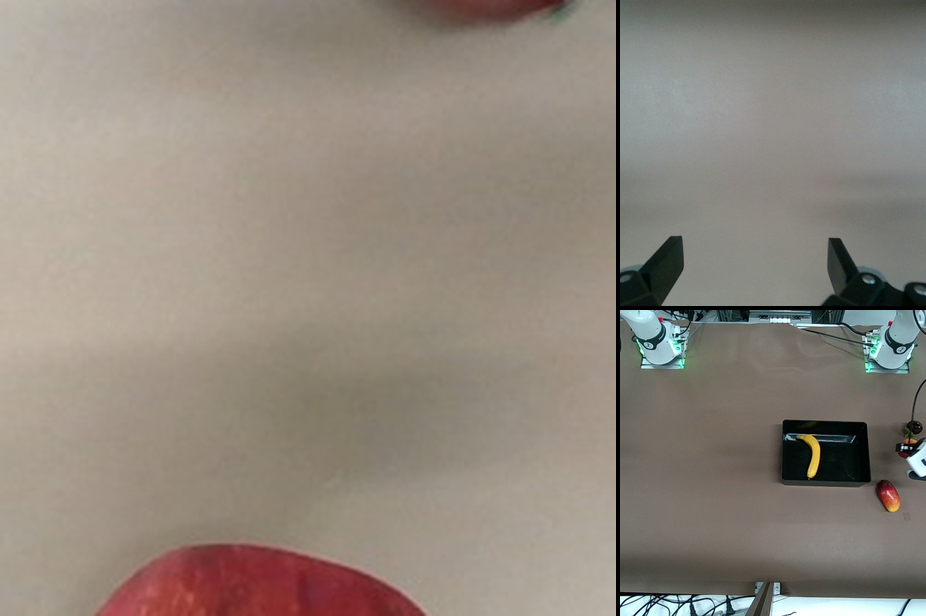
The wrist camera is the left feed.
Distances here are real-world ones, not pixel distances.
**Distance, the spot at (67, 222) to the spot at (37, 200)?**
Estimated: 0.9cm.

**Camera-to-spot at (148, 366) range?**
I'd say 29.0cm.

**At what distance from the camera does the spot at (37, 200) appear?**
27.0cm or so.

**Range to the spot at (112, 133)?**
26.3cm from the camera.

**Given 20cm, is the spot at (344, 390) nearer the camera than that?**
No.

